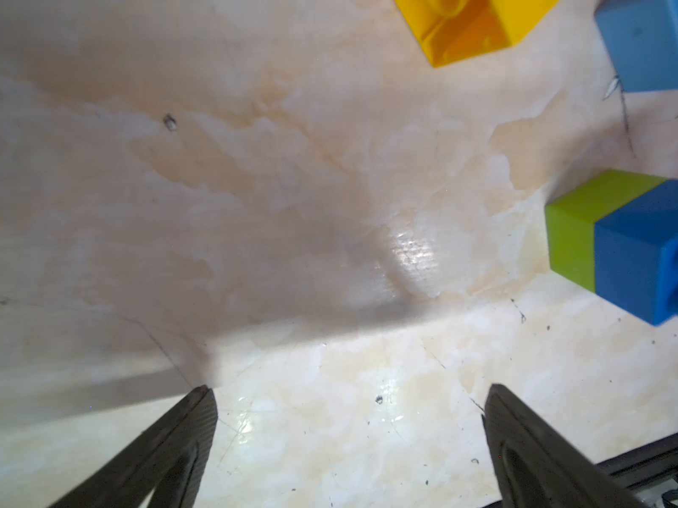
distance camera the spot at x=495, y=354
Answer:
137 millimetres
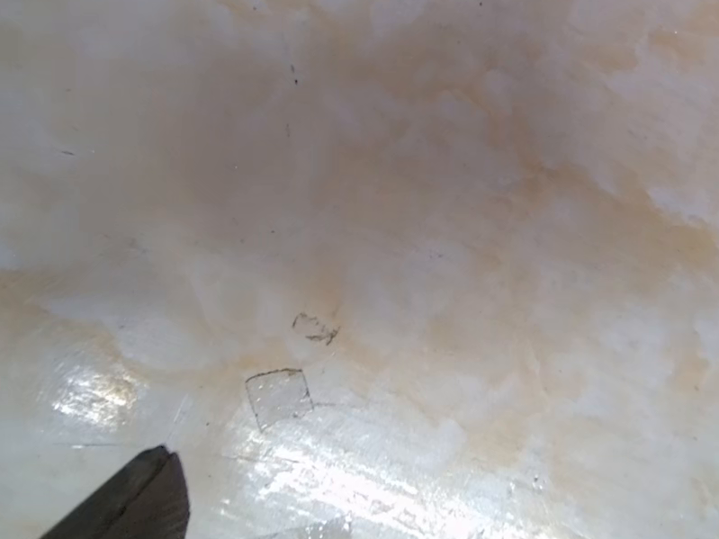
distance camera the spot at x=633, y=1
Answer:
121 millimetres
